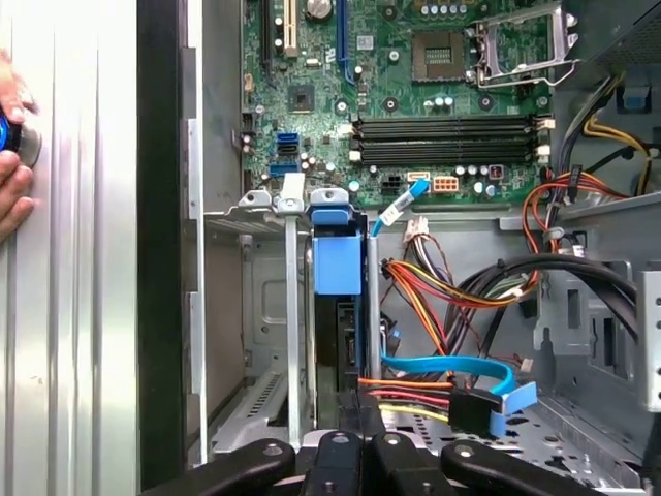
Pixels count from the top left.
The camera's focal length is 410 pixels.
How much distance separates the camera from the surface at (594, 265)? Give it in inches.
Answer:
9.4 in from the camera.
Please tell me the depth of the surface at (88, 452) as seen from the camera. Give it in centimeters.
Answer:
Close to 36.1 cm.
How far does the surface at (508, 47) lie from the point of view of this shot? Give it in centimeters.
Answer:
Looks like 32.4 cm.
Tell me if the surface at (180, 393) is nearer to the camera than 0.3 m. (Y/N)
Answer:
Y
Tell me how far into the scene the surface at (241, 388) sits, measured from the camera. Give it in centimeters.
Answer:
The camera is 30.0 cm from the surface at (241, 388).
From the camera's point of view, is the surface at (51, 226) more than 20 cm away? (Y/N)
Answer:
Y
